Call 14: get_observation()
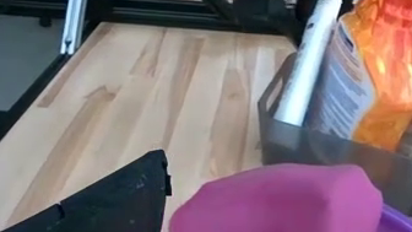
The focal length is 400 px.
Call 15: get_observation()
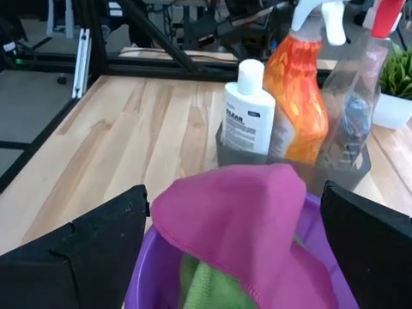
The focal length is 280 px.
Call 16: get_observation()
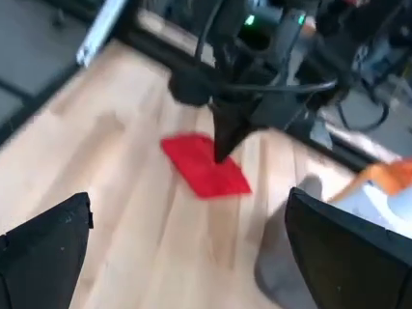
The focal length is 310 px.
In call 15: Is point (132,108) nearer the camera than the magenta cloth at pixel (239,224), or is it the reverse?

magenta cloth at pixel (239,224)

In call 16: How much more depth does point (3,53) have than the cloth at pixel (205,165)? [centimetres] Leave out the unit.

116.7

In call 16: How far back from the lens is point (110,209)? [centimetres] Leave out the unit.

31.0

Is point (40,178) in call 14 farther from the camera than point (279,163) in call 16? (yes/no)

No

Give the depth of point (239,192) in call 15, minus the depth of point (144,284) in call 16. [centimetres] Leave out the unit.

-8.8

